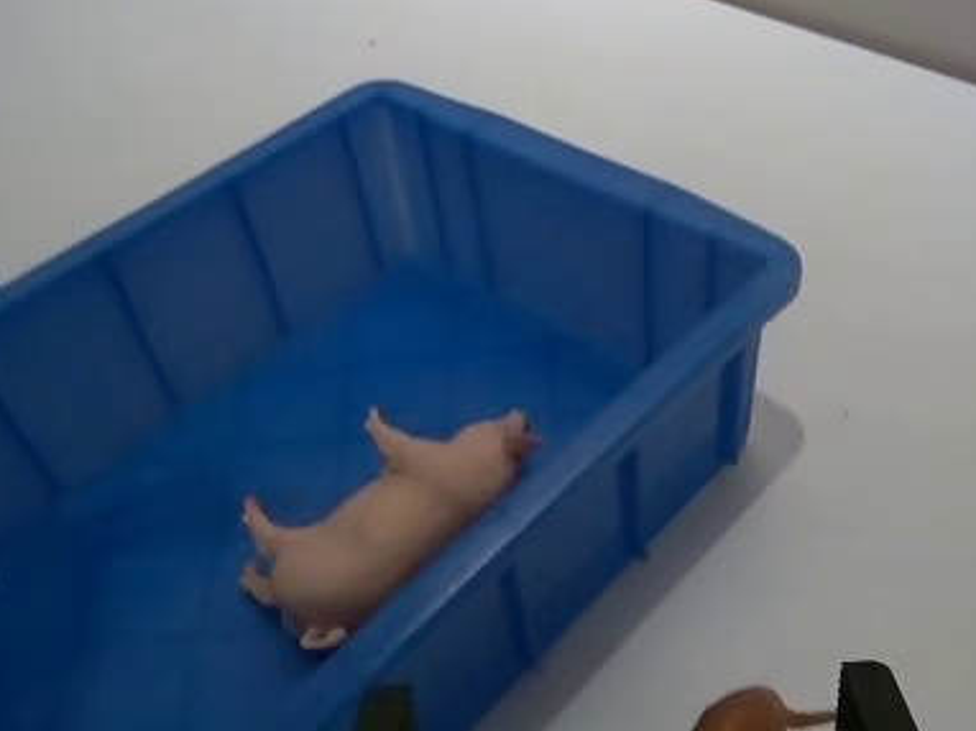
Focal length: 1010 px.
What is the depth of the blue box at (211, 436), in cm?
28.8
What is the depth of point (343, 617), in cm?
26.6
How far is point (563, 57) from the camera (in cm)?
50.1
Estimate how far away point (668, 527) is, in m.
0.307
